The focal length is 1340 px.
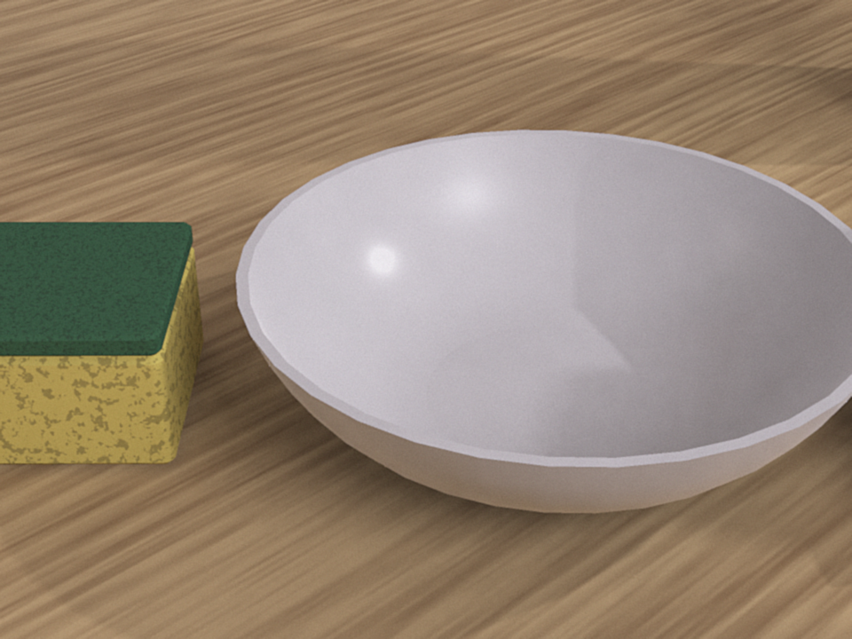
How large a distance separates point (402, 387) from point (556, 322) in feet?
0.180

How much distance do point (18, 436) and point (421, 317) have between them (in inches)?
4.56

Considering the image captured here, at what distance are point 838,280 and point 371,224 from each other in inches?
5.11

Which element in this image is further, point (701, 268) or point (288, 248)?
point (701, 268)

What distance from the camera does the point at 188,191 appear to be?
1.530 feet

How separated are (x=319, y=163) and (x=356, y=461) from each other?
0.566 feet

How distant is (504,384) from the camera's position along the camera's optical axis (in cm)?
36.2

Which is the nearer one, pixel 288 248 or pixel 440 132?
pixel 288 248

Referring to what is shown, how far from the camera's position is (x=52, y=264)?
0.345 metres

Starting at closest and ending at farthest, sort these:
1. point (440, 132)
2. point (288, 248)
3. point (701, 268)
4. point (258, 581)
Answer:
point (258, 581) < point (288, 248) < point (701, 268) < point (440, 132)

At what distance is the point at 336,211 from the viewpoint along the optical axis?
0.379 m

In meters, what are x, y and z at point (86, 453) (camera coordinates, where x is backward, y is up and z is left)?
(-0.335, -0.033, 0.085)

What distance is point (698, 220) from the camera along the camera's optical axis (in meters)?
0.389

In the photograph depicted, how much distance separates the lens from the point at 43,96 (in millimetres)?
536

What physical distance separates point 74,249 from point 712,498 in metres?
0.175

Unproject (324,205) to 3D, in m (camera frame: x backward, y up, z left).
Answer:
(-0.375, 0.032, 0.028)

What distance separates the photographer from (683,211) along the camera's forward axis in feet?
1.285

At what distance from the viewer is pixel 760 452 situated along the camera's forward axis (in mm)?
281

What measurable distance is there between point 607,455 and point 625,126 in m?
0.208

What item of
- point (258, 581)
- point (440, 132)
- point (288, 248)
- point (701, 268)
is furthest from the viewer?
point (440, 132)

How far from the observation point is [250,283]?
331 millimetres

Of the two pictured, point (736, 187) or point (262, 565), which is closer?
point (262, 565)

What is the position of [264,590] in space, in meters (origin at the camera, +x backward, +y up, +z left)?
(-0.302, -0.061, 0.036)
